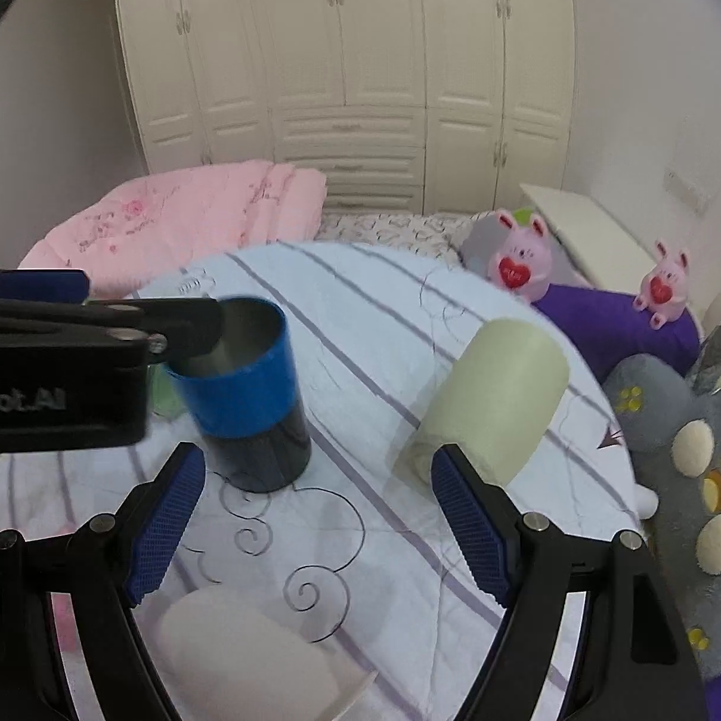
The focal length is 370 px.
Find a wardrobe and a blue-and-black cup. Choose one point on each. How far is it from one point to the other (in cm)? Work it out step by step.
Wardrobe: pixel (414, 73), depth: about 131.6 cm
Blue-and-black cup: pixel (238, 391), depth: about 15.8 cm
Offset in the image plane: about 142.7 cm
Depth offset = 131.6 - 15.8 = 115.8 cm
Straight-line distance = sqrt(offset in the image plane^2 + depth offset^2) = sqrt(142.7^2 + 115.8^2) = 183.8 cm
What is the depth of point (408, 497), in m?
0.210
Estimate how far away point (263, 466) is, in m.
0.198
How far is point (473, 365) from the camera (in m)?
0.207
